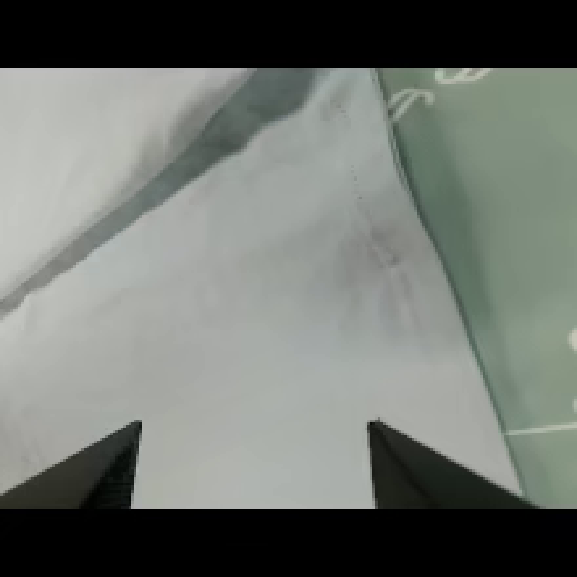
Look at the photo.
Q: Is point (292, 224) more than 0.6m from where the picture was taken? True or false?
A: false
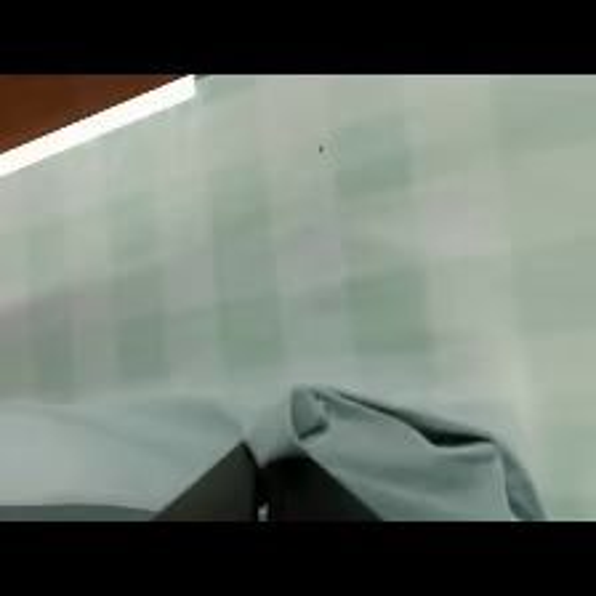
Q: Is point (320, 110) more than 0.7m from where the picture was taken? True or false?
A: false
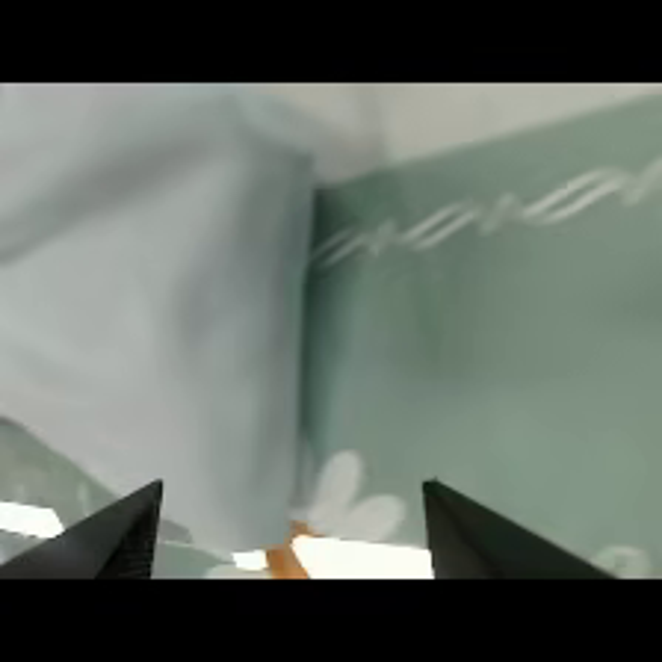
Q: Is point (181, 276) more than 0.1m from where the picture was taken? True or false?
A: true
